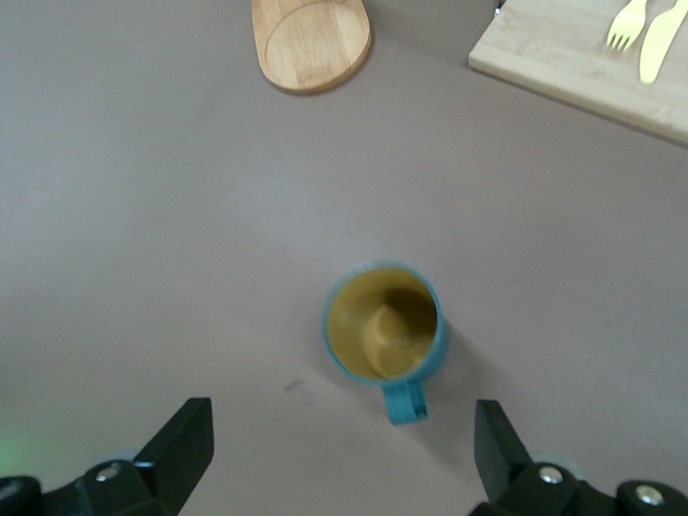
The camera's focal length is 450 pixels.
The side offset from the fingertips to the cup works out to 0.8 inches to the right.
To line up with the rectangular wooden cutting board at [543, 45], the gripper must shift right.
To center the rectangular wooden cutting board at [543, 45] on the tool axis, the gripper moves 6.9 inches to the right and 9.6 inches up.
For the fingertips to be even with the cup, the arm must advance 9.0 inches.
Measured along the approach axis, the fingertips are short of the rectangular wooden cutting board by 11.3 inches.
